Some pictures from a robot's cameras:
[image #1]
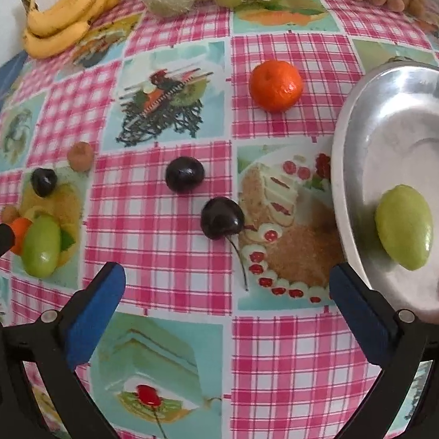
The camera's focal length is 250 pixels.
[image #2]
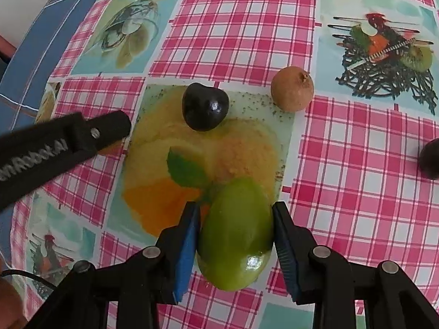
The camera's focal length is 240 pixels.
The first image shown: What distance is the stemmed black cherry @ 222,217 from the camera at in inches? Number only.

5.8

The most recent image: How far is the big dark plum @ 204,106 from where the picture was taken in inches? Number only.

5.2

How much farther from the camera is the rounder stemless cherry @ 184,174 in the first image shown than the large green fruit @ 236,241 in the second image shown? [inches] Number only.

2.6

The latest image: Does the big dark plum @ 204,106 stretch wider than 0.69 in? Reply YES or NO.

YES

